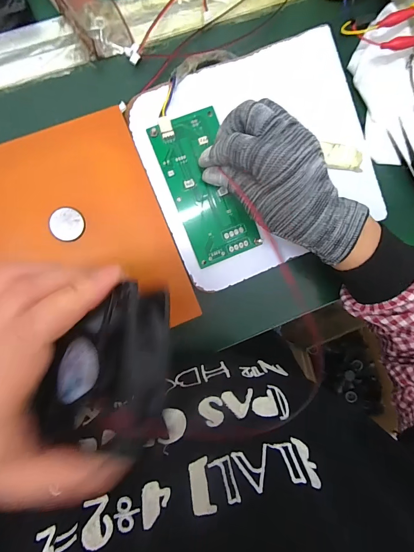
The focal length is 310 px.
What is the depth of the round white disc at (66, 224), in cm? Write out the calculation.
Edge pixels: (48, 224), (85, 224)
Physical span ≈ 3.3 cm
Apparent span = 85 - 48 = 37 px
Depth = focal length × physical span / apparent span = 310 × 3.3 / 37 = 27.6 cm
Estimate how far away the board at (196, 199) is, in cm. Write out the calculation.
Edge pixels: (178, 117), (232, 256)
Physical span ≈ 13.9 cm
Apparent span = √((232 - 178)² + (256 - 117)²) = 149 px
Depth = focal length × physical span / apparent span = 310 × 13.9 / 149 = 28.9 cm
